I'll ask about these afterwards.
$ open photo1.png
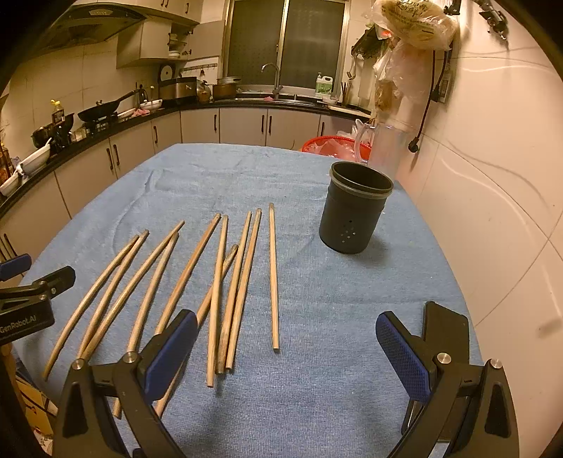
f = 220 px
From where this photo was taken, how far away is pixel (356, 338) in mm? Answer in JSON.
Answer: {"estimate_mm": 190}
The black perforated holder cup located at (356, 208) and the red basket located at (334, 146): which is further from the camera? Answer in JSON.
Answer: {"estimate": "red basket"}
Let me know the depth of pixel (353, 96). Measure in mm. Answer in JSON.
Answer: {"estimate_mm": 1486}
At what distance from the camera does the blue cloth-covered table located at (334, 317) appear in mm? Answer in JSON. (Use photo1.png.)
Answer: {"estimate_mm": 207}
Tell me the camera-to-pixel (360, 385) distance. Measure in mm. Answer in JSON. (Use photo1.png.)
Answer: {"estimate_mm": 154}
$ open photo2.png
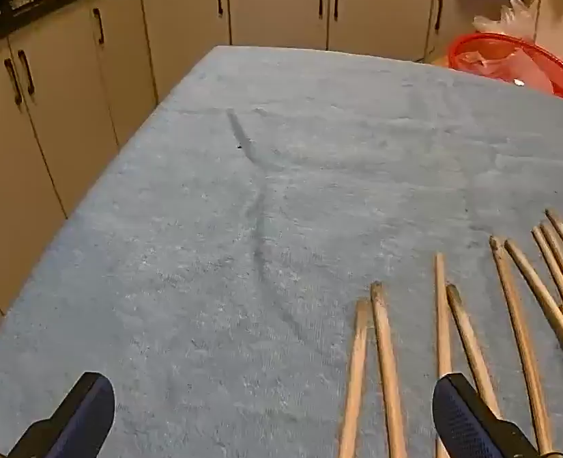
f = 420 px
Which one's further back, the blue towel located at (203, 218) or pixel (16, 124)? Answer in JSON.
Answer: {"estimate": "pixel (16, 124)"}
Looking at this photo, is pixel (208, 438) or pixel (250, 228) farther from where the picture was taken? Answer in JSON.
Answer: {"estimate": "pixel (250, 228)"}
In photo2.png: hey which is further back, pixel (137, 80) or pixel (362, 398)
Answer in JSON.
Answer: {"estimate": "pixel (137, 80)"}
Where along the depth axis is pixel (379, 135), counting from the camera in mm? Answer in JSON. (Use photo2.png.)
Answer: {"estimate_mm": 389}
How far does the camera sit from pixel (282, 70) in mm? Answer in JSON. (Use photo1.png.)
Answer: {"estimate_mm": 1521}
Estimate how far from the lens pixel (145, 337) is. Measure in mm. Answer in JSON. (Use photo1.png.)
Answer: {"estimate_mm": 162}
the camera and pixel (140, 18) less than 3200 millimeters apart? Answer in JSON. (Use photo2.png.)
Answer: {"estimate": true}
